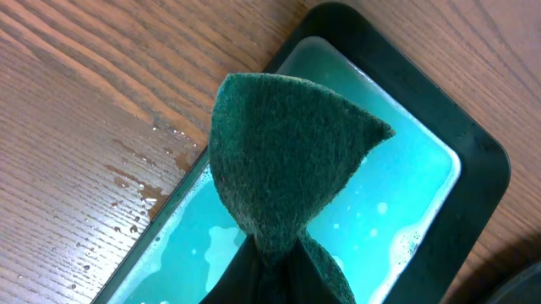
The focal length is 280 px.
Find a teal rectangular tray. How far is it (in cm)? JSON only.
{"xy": [397, 228], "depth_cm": 21.7}
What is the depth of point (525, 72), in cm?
24.8
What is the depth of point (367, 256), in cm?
21.3
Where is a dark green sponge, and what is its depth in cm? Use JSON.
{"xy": [293, 136], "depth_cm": 8.4}
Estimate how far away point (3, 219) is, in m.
0.167
